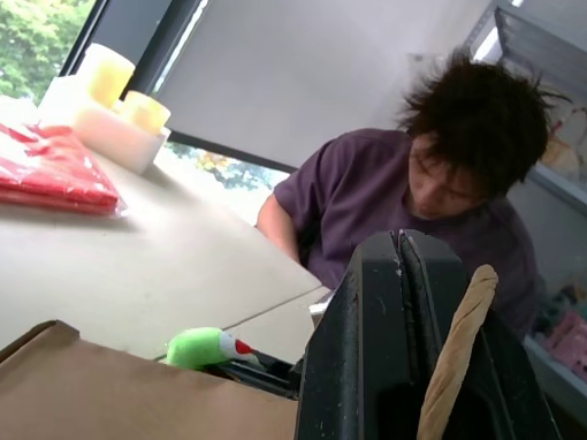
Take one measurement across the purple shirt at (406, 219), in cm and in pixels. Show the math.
Real span ≈ 54.0 cm
Edge pixels: (276, 187), (533, 252)
Span in the image = sqrt((533 - 276)^2 + (252 - 187)^2) = 265 px
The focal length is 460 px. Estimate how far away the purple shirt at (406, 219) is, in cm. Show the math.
Distance from the camera = focal length * real span / span in the image = 460 * 54.0 / 265 = 93.7 cm
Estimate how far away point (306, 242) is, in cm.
100.1
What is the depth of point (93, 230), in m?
0.438
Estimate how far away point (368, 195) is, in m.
0.903
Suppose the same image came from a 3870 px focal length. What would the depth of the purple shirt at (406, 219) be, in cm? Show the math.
Distance from the camera = focal length * real span / span in the image = 3870 * 54.0 / 265 = 788.6 cm
